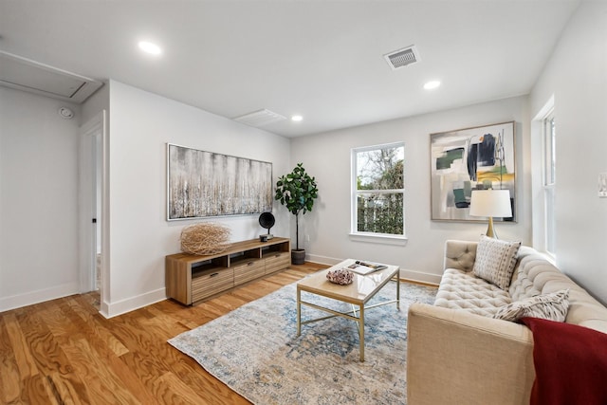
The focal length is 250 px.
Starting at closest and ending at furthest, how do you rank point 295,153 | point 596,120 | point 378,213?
point 596,120
point 378,213
point 295,153

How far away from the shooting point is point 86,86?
269 centimetres

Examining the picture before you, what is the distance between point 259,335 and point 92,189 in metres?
2.95

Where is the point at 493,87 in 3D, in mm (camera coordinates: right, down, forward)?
(2126, -1283, 2754)

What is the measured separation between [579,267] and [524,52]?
1.78 m

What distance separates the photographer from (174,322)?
2418mm

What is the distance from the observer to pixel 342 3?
5.21ft

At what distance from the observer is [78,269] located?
3.17 meters

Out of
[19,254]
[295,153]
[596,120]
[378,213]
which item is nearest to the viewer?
[596,120]

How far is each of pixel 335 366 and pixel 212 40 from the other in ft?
8.69

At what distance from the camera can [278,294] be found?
3.09 metres

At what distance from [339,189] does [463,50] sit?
2629mm

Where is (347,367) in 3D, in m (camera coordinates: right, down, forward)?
(0.32, 1.18, 1.76)

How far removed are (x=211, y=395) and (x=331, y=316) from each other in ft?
4.12

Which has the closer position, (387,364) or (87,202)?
(387,364)

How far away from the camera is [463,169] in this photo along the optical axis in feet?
10.6

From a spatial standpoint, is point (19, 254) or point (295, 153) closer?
point (19, 254)

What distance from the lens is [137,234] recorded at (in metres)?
2.74

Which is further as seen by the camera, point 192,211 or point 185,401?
point 192,211

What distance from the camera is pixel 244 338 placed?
2.14 metres

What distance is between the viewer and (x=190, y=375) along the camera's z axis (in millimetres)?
1705

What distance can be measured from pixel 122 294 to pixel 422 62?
3773 millimetres

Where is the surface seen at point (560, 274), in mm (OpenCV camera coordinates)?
(1640, 461, 1575)
